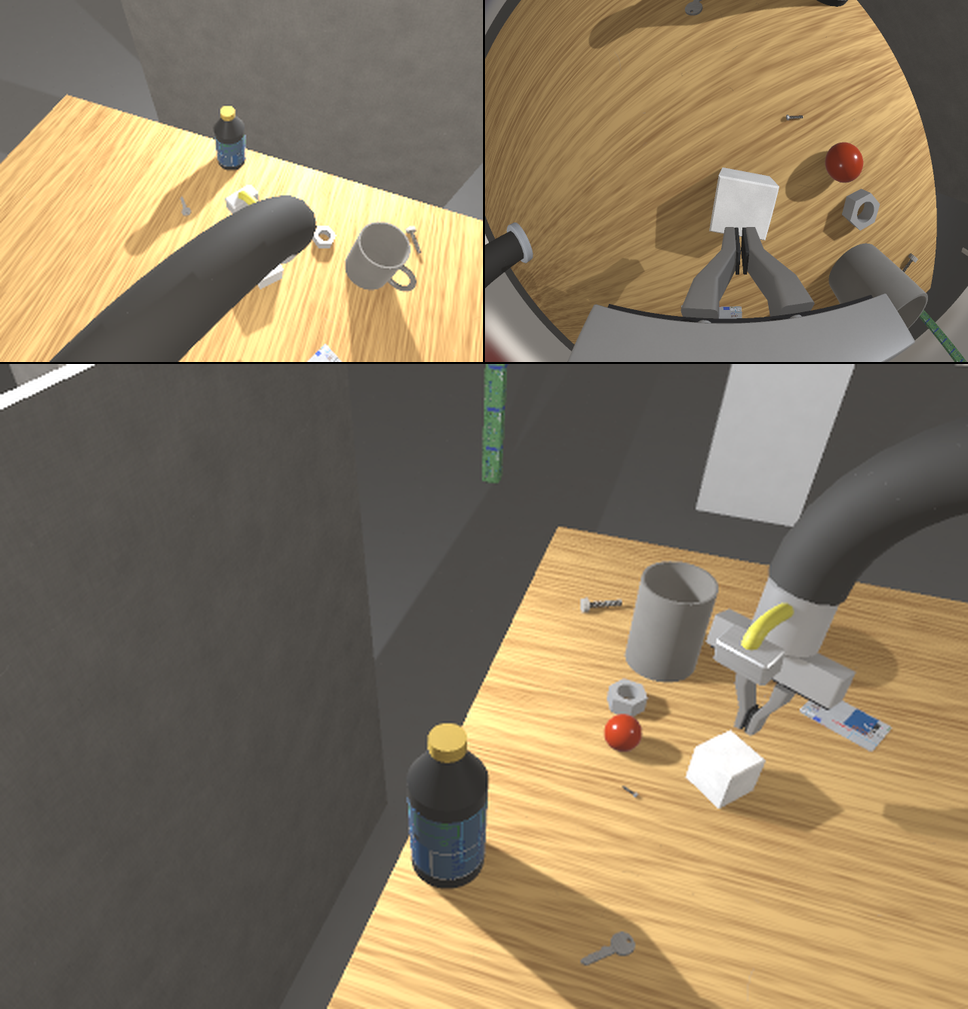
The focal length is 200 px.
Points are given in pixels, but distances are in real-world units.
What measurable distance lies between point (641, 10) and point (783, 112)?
21.4 cm

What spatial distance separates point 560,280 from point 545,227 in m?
0.122

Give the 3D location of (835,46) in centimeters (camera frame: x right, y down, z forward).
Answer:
(12.3, -15.2, 16.1)

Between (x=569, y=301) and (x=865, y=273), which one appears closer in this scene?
(x=865, y=273)

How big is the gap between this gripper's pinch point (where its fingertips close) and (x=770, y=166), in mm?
94

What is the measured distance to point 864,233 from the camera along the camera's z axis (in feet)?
0.666

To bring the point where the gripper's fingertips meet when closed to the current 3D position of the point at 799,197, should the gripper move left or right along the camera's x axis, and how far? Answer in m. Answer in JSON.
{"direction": "right", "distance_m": 0.069}

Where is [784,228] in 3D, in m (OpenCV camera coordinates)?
(0.063, 0.053, 0.205)

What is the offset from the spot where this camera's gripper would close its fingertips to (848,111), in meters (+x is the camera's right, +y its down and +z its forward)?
(0.125, -0.113, 0.054)

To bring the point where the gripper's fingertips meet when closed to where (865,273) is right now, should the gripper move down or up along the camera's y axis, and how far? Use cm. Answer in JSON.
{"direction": "down", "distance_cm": 6.4}

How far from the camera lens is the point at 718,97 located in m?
0.181

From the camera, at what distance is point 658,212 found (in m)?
0.208

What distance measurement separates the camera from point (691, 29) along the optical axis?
165 mm

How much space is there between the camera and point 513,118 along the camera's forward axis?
191 millimetres

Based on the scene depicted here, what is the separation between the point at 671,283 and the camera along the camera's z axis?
0.228 m

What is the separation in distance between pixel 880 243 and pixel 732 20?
13.33 inches

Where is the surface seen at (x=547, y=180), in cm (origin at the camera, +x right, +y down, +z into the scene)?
(-27.1, -0.1, 20.9)

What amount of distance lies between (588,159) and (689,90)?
150 millimetres

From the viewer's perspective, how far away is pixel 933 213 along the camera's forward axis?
0.193 m

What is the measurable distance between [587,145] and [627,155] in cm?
6.3

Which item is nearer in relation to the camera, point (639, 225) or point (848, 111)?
point (848, 111)

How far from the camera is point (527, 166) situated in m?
0.207

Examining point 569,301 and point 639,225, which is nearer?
point 639,225

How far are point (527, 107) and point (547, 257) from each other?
0.894 ft

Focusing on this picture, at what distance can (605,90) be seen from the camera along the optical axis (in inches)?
7.16
